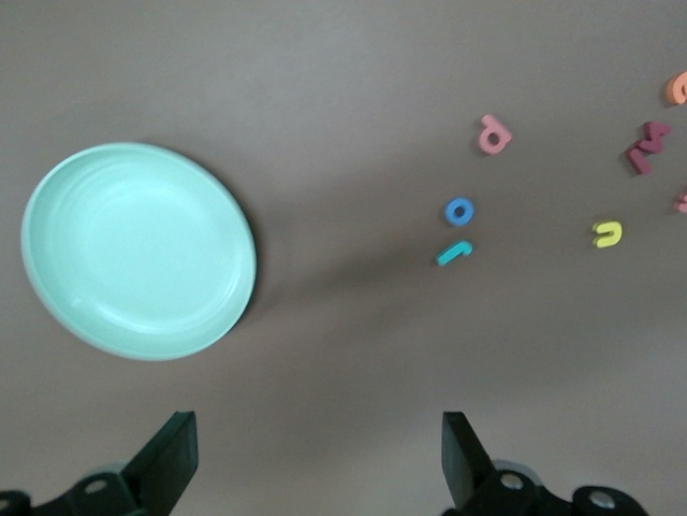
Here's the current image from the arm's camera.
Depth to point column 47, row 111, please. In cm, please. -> It's roughly 34.7 cm from the lens.
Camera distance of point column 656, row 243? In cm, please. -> Roughly 41.0 cm.
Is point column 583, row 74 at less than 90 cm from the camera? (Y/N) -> Y
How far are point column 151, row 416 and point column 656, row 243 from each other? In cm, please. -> I'd say 55.0 cm.
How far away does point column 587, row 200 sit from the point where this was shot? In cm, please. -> Point column 587, row 200 sits about 39.3 cm away.
